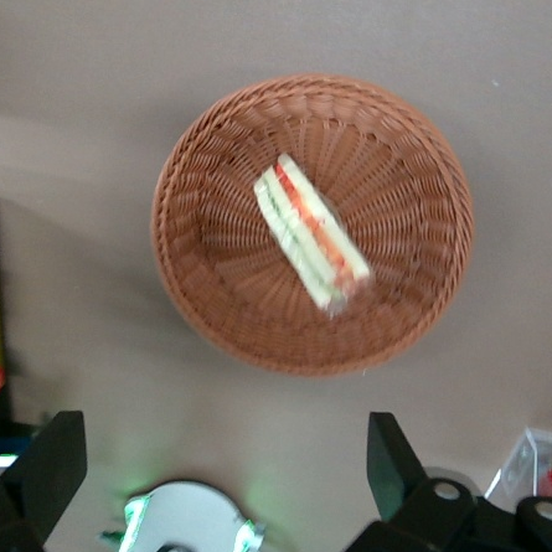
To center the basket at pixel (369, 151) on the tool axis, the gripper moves 0.109 meters right and 0.108 meters up.
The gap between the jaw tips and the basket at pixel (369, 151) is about 0.339 meters.
